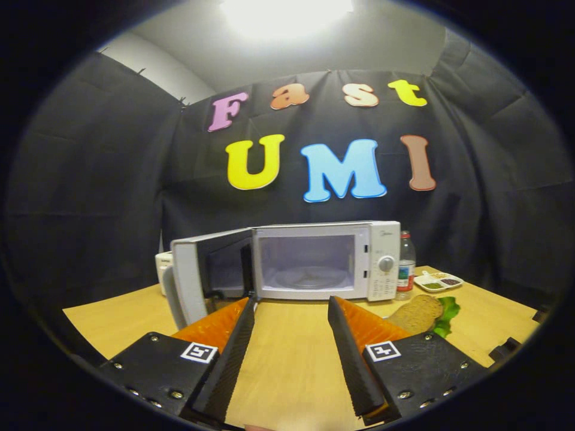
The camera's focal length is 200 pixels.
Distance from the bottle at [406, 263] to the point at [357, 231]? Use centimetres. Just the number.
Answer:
16.4
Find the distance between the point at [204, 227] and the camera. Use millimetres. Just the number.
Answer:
923
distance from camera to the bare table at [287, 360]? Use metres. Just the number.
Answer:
0.237
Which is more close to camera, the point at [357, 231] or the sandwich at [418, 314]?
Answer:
sandwich at [418, 314]
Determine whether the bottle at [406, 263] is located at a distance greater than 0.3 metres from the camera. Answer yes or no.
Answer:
Yes.
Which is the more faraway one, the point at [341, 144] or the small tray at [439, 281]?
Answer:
point at [341, 144]
